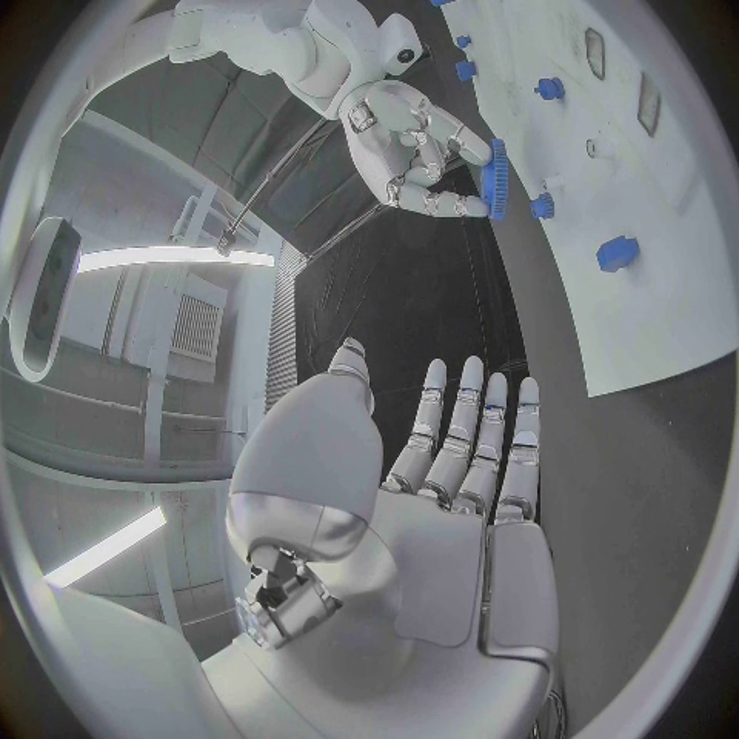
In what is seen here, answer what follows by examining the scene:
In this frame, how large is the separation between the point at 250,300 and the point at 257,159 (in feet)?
4.829

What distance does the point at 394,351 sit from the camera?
90.2 cm

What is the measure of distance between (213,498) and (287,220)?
2.041 meters

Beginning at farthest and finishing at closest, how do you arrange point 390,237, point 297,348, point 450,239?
1. point 297,348
2. point 390,237
3. point 450,239

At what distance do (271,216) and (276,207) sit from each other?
0.228 ft

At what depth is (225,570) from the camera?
1.489 m

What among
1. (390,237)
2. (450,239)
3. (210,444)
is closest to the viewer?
(450,239)

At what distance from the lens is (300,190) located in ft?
3.215

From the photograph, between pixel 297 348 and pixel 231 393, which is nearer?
pixel 297 348

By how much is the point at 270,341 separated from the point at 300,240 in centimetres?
80.5

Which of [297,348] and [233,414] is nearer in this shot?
[297,348]

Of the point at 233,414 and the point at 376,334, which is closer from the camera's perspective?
the point at 376,334

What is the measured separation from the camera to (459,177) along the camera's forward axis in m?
0.713

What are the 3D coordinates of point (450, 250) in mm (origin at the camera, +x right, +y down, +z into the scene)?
(314, -387, 748)

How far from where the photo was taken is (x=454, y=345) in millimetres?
731

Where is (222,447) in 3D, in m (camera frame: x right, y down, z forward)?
(-1.673, 0.685, 1.941)

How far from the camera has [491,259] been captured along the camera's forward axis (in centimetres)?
64.0

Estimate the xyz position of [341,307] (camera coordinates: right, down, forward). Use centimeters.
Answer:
(-17.2, -28.7, 114.1)

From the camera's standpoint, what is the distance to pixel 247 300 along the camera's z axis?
1.996 metres

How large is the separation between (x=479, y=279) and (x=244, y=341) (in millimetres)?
2171

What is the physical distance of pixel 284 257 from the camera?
173.7 centimetres

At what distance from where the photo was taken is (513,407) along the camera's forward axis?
575 mm

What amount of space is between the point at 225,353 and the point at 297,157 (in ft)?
5.919
